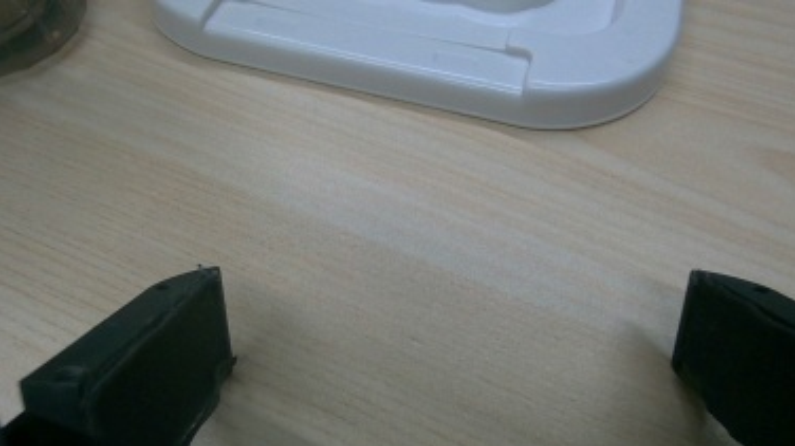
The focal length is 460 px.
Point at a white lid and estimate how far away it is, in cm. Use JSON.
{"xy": [542, 64], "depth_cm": 12.0}
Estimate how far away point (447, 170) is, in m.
0.12
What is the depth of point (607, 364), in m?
0.10
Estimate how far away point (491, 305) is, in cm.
10.3
